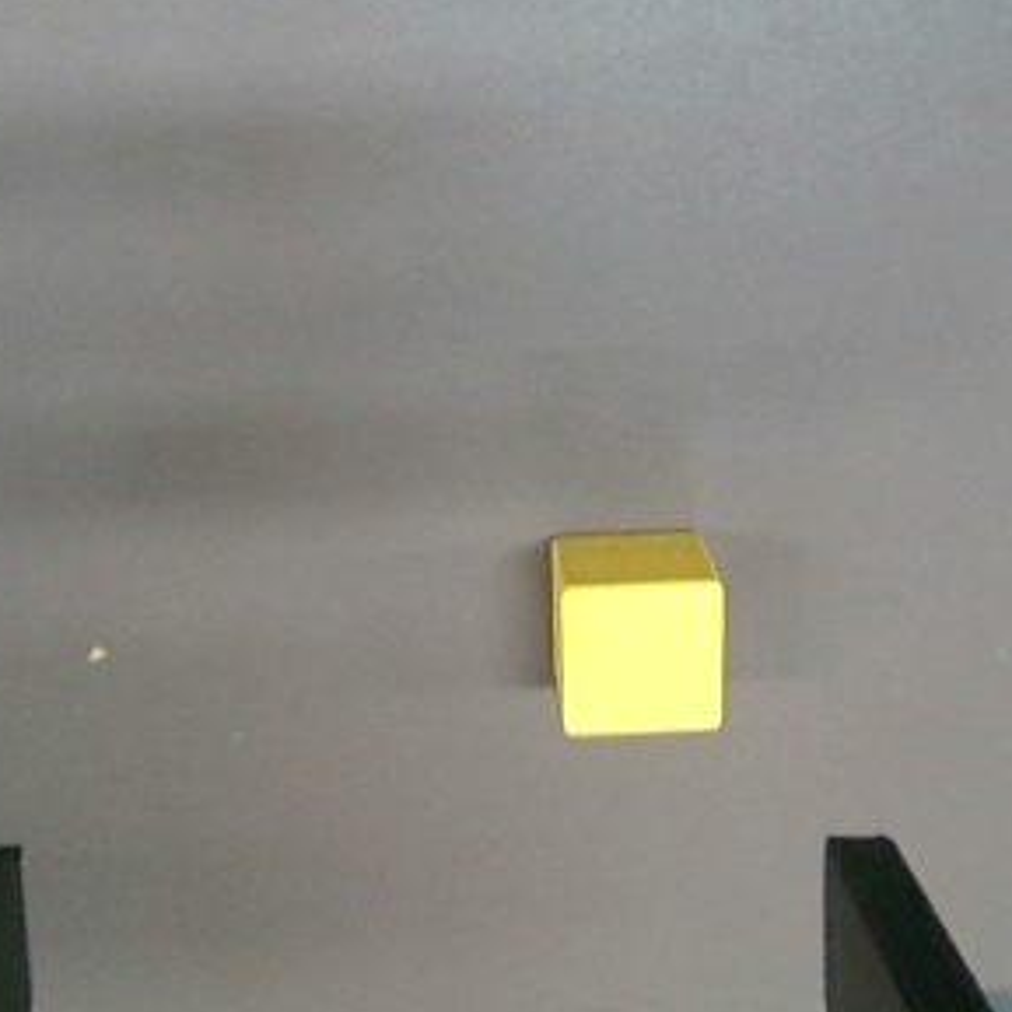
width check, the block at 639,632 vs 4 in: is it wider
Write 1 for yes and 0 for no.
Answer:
0
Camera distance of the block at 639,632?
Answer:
It's about 0.416 m away.
